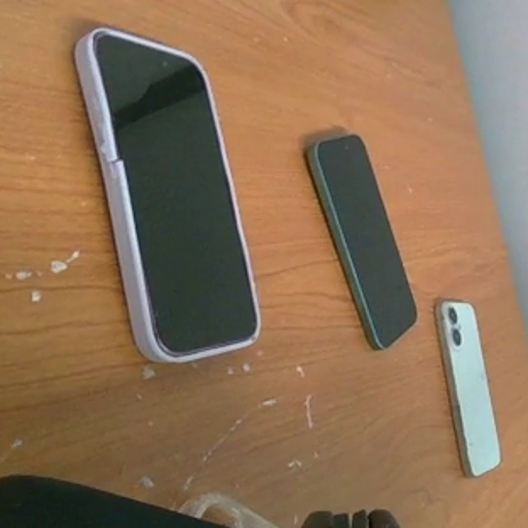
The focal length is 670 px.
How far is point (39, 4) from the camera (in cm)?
28.1
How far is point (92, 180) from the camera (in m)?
0.285
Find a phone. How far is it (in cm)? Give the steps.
Pixel: (185, 264)
Opposite edges: (136, 36), (203, 355)
Apparent size = √((203 − 136)² + (355 − 36)²) = 326 px
Actual size ≈ 15.4 cm
Depth = focal length × actual size ÷ apparent size = 670 × 15.4 ÷ 326 = 31.7 cm
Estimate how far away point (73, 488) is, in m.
0.107
